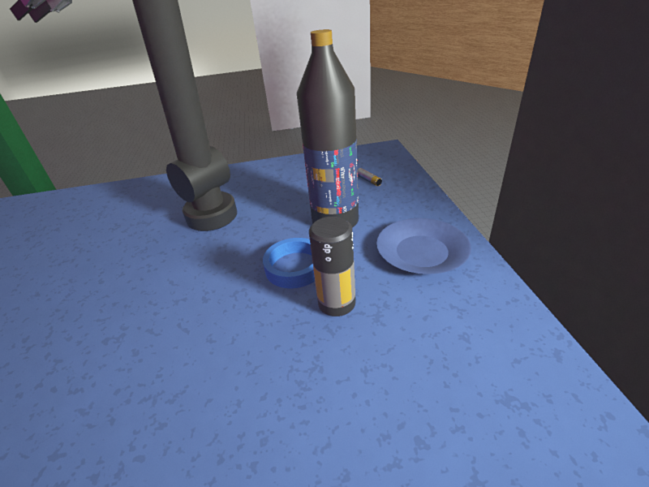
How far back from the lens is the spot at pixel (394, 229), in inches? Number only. 25.2
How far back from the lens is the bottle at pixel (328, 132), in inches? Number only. 22.0
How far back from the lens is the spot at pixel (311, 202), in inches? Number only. 26.1
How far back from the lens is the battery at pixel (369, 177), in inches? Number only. 31.3
